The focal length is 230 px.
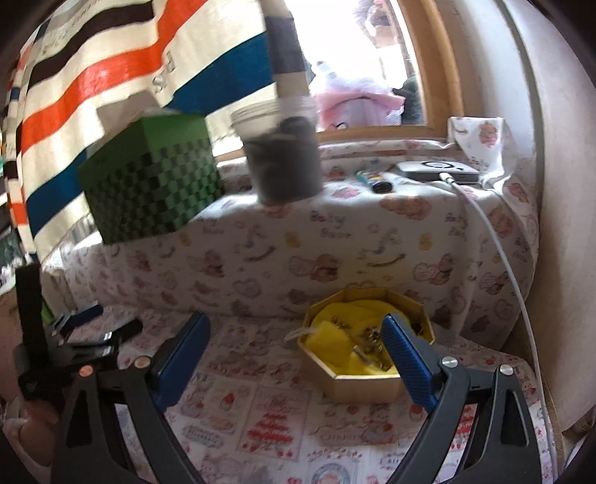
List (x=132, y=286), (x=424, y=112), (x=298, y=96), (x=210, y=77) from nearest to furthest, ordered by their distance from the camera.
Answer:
(x=298, y=96) < (x=210, y=77) < (x=424, y=112) < (x=132, y=286)

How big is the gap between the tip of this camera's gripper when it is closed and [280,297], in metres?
0.14

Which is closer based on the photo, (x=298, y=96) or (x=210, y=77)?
(x=298, y=96)

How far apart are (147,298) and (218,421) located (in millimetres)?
259

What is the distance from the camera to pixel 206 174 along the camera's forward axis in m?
0.28

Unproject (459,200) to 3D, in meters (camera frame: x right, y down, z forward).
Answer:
(0.153, -0.048, 0.170)

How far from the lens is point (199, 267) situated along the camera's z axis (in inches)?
10.45

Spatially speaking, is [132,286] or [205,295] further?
[132,286]

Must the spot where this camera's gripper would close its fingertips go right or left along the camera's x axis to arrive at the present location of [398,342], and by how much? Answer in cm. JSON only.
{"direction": "right", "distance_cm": 4.2}

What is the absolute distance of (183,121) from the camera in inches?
8.75

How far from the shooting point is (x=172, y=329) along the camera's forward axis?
0.28 metres

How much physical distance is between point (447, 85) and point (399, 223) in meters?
0.27

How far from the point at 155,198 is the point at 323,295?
0.21m

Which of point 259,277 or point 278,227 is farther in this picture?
point 259,277

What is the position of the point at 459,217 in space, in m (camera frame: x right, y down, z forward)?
(0.157, -0.032, 0.178)

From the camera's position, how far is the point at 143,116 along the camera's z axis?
0.16 m

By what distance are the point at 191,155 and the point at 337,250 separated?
0.689ft

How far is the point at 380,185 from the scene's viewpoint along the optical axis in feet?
0.67

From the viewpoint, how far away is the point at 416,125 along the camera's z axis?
0.930 ft

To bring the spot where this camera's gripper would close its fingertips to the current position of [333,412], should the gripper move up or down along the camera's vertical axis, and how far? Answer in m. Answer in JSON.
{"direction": "down", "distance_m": 0.099}

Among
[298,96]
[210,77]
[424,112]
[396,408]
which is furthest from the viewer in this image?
[424,112]

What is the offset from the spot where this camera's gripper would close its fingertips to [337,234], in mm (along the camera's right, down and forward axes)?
(36, -52, 77)

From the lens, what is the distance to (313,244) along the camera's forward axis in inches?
8.60

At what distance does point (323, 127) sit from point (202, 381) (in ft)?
1.38

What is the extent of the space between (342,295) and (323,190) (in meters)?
0.12

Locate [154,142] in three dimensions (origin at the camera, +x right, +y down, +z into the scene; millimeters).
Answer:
(-145, -111, 179)

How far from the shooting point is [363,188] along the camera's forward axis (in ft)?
0.73
